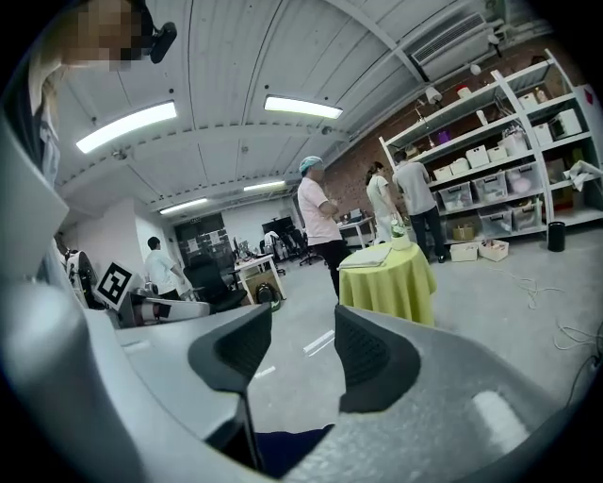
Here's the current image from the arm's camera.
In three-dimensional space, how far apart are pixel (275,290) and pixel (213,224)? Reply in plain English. Just about 4.02 meters.
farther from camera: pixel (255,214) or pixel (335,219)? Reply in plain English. It would be pixel (255,214).
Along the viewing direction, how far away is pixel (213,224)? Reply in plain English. Its depth is about 4.67 meters.
